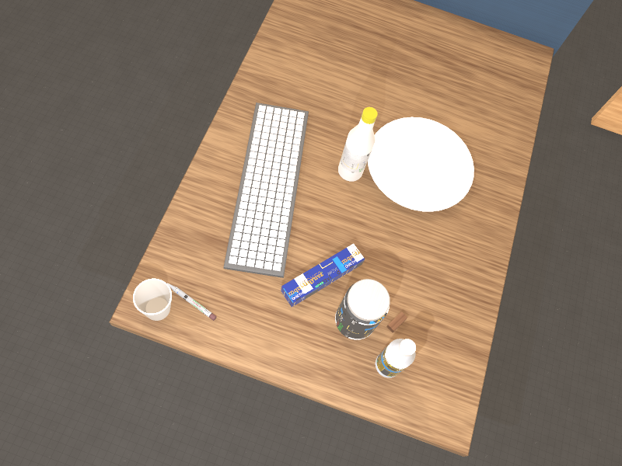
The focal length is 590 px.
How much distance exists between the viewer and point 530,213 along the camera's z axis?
2155mm

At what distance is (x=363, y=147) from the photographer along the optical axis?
1.271 metres

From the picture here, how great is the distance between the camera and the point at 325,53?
1548 mm

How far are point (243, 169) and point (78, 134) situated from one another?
3.253ft

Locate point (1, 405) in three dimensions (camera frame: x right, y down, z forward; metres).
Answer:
(-0.884, 0.491, 1.696)

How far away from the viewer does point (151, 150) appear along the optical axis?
6.844ft

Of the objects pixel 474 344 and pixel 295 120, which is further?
pixel 295 120

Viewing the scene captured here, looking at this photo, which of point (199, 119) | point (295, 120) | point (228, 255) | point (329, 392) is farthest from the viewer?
point (199, 119)

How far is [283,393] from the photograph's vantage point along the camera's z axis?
5.898ft

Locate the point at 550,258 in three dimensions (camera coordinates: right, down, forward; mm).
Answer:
(840, 89, 2090)

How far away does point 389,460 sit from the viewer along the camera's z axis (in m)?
1.753

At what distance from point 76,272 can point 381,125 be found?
1073 millimetres

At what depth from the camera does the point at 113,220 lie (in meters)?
1.963

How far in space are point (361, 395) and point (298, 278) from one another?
271 millimetres

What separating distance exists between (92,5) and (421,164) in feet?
5.234

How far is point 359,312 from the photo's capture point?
111.5 cm

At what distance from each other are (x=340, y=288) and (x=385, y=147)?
1.240ft

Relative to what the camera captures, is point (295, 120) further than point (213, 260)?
Yes

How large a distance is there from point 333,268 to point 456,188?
375 millimetres

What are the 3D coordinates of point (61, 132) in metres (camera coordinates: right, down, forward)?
(-0.872, -0.351, 2.074)

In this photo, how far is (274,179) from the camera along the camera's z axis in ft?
4.462

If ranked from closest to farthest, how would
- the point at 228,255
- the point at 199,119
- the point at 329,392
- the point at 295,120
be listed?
the point at 329,392 → the point at 228,255 → the point at 295,120 → the point at 199,119
